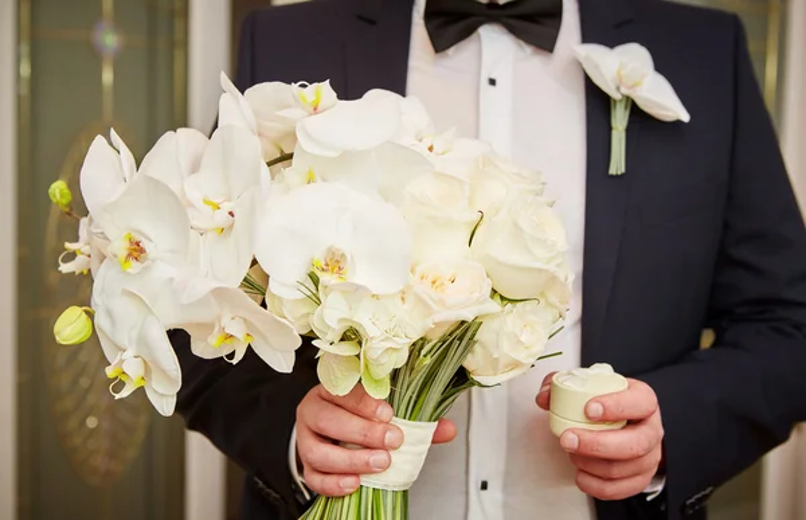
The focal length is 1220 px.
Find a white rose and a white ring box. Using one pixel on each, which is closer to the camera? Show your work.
White rose: pixel (525, 251), depth ≈ 74.6 cm
White ring box: pixel (579, 397), depth ≈ 85.9 cm
Compare the depths: 74.6 < 85.9
Closer to the camera: white rose
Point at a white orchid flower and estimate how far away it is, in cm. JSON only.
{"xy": [227, 203], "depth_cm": 73.4}
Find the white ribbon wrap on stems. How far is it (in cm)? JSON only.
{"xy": [405, 457], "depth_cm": 80.2}
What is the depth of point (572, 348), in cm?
106.0
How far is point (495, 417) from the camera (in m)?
1.057
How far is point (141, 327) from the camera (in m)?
0.722
